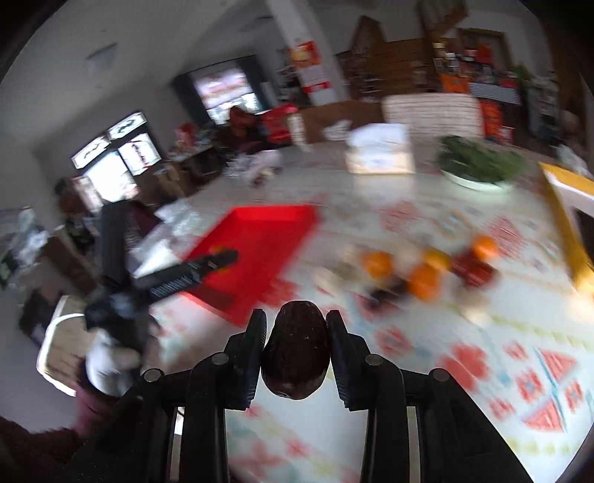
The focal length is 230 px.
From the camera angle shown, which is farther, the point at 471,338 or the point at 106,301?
the point at 471,338

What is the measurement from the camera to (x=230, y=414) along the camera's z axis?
200 mm

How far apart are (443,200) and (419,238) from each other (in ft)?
0.378

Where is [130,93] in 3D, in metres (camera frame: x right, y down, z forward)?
(-3.814, -3.811, 3.212)

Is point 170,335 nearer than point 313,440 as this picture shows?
No

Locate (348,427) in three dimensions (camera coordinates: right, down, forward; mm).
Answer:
(49, 152, 157)

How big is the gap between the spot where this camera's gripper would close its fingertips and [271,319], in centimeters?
16.4

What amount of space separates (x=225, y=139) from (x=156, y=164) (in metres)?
2.312

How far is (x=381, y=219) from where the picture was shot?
0.352 meters

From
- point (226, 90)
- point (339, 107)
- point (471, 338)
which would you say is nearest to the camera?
point (471, 338)

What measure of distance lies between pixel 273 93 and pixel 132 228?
691.8 centimetres

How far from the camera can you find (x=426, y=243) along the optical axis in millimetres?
277

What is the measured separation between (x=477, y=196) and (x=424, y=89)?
127.01 inches

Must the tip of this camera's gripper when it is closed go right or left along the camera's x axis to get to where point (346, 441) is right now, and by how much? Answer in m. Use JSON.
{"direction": "right", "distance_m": 0.046}

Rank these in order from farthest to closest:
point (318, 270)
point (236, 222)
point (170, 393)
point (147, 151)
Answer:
point (147, 151) > point (236, 222) > point (318, 270) > point (170, 393)

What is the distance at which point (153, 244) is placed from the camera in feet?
2.271

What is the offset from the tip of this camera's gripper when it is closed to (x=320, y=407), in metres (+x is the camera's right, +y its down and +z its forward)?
(0.024, 0.106, 0.052)

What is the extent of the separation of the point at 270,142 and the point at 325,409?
12.783 feet

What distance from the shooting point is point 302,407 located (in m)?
0.187

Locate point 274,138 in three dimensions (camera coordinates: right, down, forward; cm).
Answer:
(-26.1, -159.3, 277.0)

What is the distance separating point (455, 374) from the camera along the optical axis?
0.490 feet

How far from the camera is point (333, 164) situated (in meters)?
0.597

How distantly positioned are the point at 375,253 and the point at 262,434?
0.235 m

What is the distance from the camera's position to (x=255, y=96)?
5.540 m

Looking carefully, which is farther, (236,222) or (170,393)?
(236,222)

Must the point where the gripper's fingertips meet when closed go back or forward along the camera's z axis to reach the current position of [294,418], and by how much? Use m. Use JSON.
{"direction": "forward", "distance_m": 0.050}

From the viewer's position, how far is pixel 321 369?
0.286 feet
